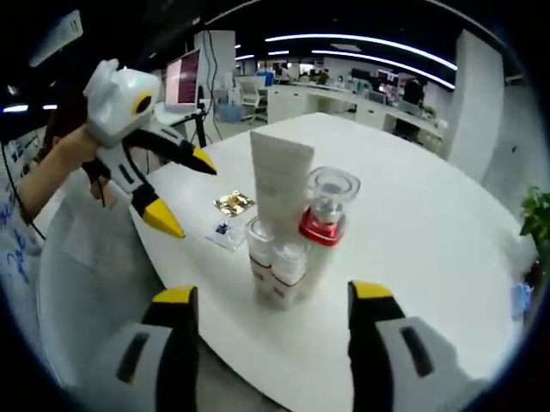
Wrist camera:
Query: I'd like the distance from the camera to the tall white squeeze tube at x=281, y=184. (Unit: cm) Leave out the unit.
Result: 14.6
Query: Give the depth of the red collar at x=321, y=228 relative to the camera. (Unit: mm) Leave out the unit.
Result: 139
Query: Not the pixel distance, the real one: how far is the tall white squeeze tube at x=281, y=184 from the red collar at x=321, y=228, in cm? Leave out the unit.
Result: 4.8
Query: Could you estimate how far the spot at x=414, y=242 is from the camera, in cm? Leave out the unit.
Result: 27.2
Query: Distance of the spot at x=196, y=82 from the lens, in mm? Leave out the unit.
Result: 468
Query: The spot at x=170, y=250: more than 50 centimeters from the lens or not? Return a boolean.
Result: false
